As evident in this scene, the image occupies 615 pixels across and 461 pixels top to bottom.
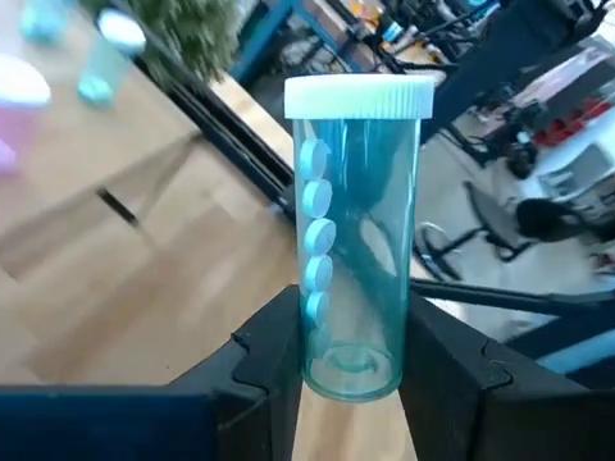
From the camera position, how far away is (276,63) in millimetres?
2262

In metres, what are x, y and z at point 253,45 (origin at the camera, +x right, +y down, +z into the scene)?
(-0.208, -0.707, 1.589)

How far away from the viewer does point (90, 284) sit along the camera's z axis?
0.379m

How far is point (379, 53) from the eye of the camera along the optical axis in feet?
4.899

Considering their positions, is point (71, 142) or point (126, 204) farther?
point (126, 204)

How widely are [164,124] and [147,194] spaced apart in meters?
0.165

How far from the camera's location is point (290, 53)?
2.512m

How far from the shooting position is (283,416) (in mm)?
68

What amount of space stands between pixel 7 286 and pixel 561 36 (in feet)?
1.778

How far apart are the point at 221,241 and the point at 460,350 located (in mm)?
461

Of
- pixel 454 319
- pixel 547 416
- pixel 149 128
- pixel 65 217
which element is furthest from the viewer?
pixel 65 217

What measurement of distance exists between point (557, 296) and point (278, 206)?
1.347 ft

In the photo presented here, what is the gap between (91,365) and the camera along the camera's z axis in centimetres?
34.2

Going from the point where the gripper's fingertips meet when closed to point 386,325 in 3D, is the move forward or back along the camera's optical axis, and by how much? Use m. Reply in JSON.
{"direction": "back", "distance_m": 0.020}

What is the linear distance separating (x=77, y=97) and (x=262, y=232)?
1.015ft

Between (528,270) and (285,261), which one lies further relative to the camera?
(528,270)

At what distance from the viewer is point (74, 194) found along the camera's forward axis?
0.251 meters

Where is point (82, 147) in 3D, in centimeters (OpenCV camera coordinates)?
(-14.7, -5.4, 27.2)

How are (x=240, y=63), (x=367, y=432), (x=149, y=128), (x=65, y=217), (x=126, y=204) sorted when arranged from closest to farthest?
(x=149, y=128) < (x=65, y=217) < (x=126, y=204) < (x=367, y=432) < (x=240, y=63)

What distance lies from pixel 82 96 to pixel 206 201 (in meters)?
0.247

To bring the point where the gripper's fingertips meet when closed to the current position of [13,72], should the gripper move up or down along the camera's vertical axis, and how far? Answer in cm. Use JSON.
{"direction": "up", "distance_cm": 9.6}

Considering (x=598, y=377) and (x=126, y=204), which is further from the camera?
(x=598, y=377)

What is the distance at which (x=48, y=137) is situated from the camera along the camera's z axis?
0.260m

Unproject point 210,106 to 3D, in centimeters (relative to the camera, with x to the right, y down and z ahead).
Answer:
(-14.8, -19.0, 64.0)

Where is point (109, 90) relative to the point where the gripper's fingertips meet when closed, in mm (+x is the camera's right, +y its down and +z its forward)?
(-155, -121, 192)

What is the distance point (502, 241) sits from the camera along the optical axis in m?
2.128

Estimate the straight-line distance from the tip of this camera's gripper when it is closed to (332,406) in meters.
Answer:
0.412
